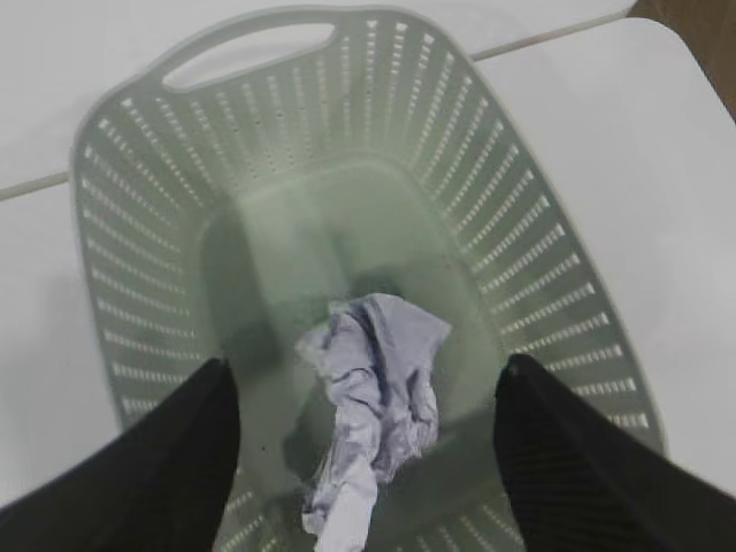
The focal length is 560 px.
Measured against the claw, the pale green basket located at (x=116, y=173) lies left.
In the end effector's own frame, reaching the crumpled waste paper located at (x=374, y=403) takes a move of 0.4 centimeters right, 6.2 centimeters down and 6.6 centimeters forward.
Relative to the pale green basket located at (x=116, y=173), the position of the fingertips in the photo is lower.
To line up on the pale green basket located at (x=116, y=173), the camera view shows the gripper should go up.
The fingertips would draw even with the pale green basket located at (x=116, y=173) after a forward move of 11.3 centimeters.
